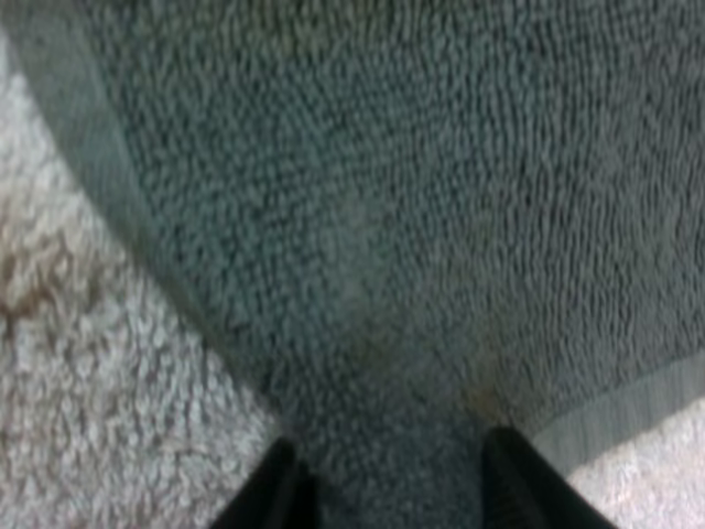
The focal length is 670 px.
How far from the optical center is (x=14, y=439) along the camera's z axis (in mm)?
88

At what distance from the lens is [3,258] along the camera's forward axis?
0.079 m

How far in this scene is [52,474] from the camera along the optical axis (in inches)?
3.60
